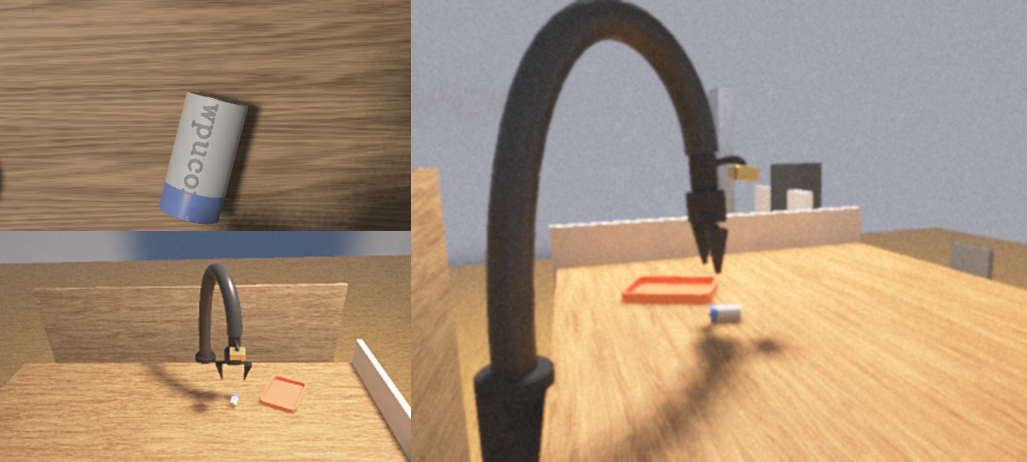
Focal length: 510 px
[INFO] the battery at column 202, row 158 range from camera: 20.1 cm
[INFO] the spot at column 194, row 66 range from camera: 22.3 cm
[INFO] the spot at column 301, row 199 range from camera: 23.1 cm
[INFO] the spot at column 97, row 42 range from camera: 22.0 cm
[INFO] the spot at column 283, row 168 range from camera: 22.9 cm
[INFO] the spot at column 239, row 89 range from camera: 22.5 cm
